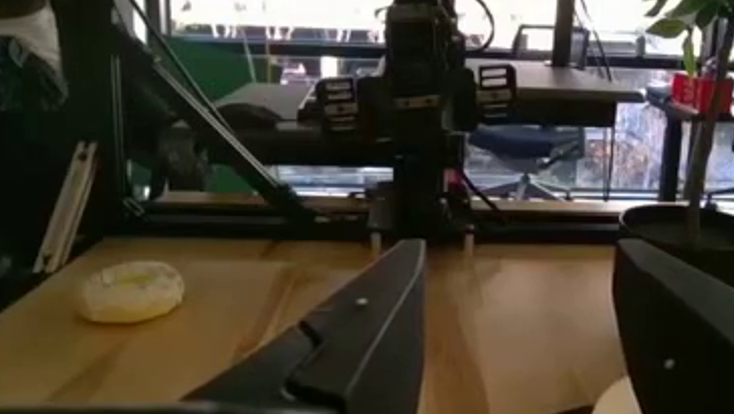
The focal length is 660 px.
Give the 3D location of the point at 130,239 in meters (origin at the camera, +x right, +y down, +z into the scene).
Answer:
(-0.261, 0.034, 0.789)

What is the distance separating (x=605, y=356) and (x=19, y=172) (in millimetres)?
685

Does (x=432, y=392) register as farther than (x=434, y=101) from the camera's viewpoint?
No

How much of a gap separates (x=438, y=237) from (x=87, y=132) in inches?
15.85

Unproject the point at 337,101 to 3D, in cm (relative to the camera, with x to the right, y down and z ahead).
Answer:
(-2.4, -9.7, 60.9)

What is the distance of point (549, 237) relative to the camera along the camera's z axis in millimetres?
774

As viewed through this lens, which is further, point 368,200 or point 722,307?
point 368,200

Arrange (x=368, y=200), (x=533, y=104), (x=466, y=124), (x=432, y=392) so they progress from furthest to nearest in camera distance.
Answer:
(x=533, y=104) → (x=368, y=200) → (x=466, y=124) → (x=432, y=392)

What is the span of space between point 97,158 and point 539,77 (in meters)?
0.795

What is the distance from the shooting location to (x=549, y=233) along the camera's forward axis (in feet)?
2.543

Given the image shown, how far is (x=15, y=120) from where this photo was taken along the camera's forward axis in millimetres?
817

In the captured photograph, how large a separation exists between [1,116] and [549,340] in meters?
0.671

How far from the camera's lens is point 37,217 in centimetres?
81.0

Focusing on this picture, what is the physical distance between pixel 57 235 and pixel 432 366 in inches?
16.79

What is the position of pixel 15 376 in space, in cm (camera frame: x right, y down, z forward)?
(-24.4, 11.8, 51.3)

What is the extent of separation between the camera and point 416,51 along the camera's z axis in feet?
1.928

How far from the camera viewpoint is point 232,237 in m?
0.796

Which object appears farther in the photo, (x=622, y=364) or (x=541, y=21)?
(x=541, y=21)

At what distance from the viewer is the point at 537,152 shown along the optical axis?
3407 mm

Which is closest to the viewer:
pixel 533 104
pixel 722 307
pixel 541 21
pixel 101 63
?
pixel 722 307

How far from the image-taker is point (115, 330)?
0.577 m

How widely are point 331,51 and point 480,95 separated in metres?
3.064

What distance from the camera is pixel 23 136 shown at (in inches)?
32.19
